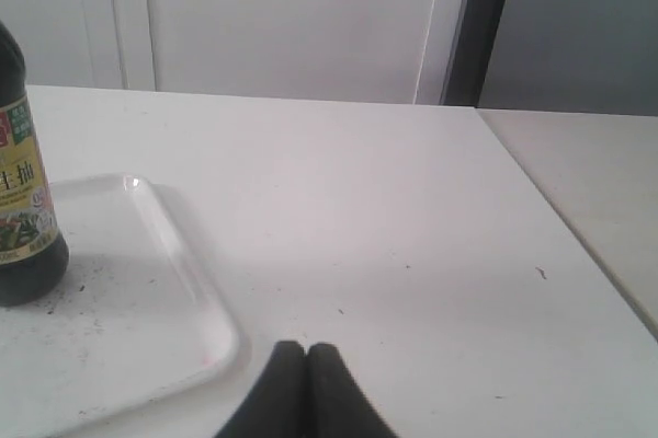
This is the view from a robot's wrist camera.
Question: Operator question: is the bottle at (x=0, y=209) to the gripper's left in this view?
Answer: yes

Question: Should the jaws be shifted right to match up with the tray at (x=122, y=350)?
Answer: no

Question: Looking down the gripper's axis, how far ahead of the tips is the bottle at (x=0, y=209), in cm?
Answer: Around 21.1 centimetres to go.

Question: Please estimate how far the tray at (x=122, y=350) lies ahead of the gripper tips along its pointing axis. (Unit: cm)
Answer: The tray at (x=122, y=350) is 19.4 centimetres ahead.

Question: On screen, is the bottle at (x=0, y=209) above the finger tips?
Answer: Yes.

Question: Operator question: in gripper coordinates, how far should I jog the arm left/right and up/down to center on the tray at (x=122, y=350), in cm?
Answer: Shift 11.2 centimetres to the left and 11.3 centimetres down.

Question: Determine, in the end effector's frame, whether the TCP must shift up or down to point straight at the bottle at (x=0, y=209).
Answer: Move down.

